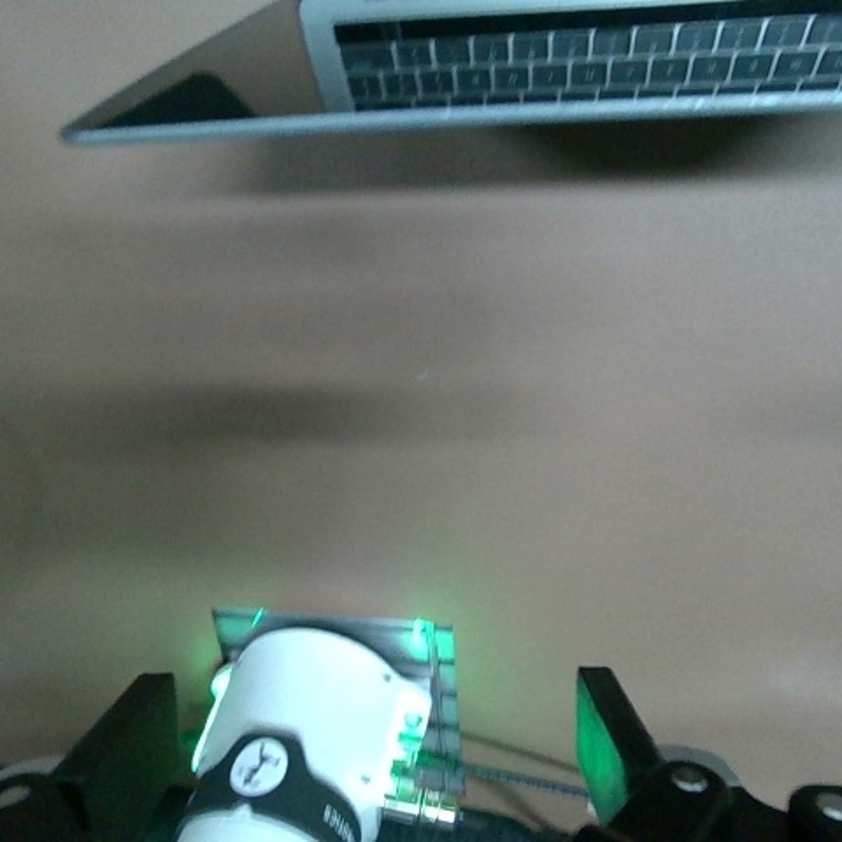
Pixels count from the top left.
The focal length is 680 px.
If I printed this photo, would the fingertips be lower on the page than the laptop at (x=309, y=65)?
Yes.

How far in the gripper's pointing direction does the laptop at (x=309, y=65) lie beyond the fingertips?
Something like 188 mm.

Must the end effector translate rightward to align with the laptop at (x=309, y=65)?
No.

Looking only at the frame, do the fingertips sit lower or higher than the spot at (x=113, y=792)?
In the frame, the fingertips appear higher than the spot at (x=113, y=792).

